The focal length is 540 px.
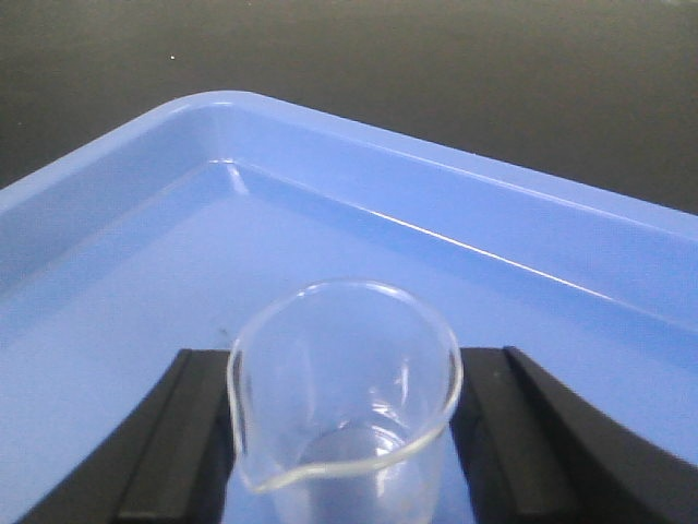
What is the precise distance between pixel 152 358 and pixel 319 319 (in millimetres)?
82

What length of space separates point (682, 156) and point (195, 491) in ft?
0.903

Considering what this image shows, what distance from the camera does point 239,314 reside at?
19.7 centimetres

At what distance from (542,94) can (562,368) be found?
0.657ft

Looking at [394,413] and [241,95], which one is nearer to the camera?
[394,413]

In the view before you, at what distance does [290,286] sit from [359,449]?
0.075 m

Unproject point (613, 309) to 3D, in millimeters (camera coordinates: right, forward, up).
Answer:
(93, 192, -22)

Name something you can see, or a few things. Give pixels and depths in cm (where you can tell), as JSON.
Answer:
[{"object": "beaker", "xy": [343, 382]}, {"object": "blue tray", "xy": [436, 187], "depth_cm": 21.6}]

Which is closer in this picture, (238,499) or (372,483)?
(372,483)

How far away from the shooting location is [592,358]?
178mm

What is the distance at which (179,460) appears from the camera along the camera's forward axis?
8.3 centimetres

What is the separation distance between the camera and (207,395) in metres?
0.099

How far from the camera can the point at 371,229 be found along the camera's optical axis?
0.746 feet

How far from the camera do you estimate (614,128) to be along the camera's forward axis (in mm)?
289

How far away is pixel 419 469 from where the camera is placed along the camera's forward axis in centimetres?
11.2

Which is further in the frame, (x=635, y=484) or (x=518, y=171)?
(x=518, y=171)

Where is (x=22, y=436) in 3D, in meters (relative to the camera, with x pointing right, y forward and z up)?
(-0.100, 0.167, -0.058)

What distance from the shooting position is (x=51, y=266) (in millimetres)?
221
